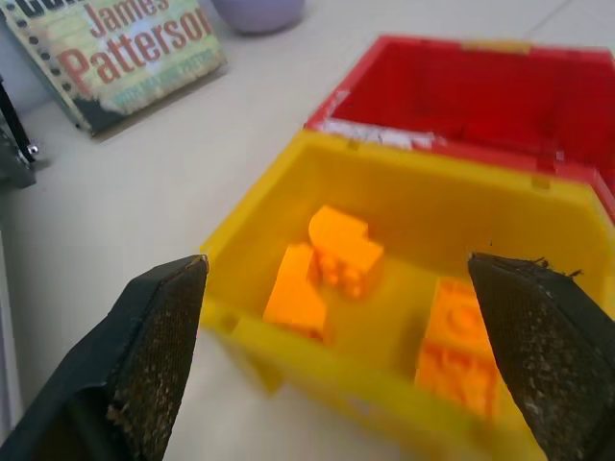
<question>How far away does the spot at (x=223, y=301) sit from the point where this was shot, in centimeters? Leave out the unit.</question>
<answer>16.2</answer>
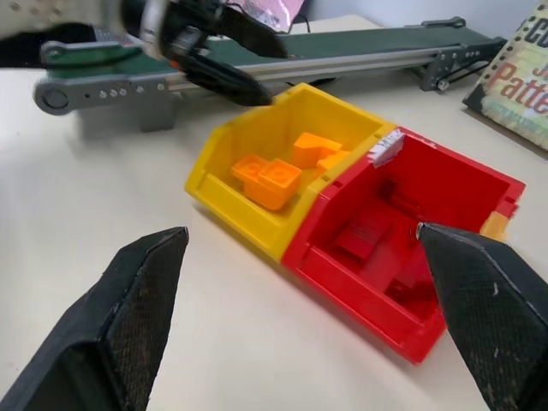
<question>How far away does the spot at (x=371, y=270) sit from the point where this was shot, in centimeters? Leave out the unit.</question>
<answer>29.1</answer>
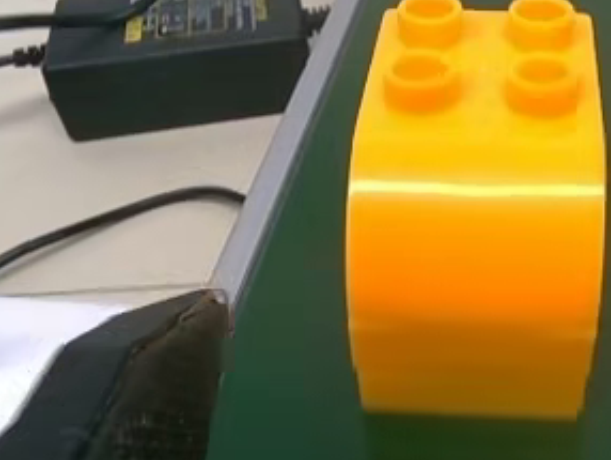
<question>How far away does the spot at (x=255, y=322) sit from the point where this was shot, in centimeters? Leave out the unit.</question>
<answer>13.5</answer>
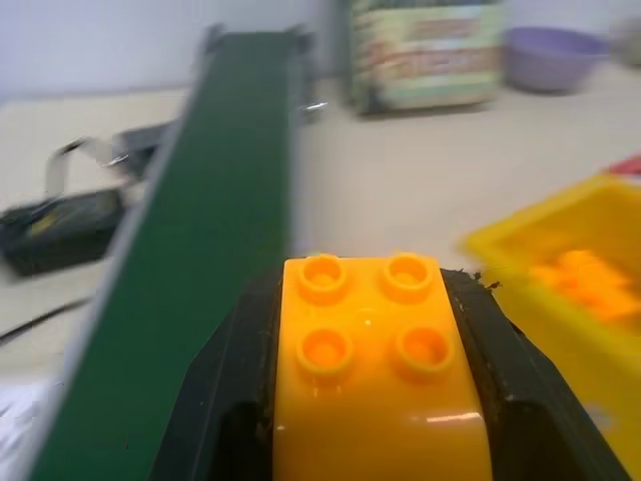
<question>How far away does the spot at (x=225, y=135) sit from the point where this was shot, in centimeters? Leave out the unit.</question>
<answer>28.4</answer>
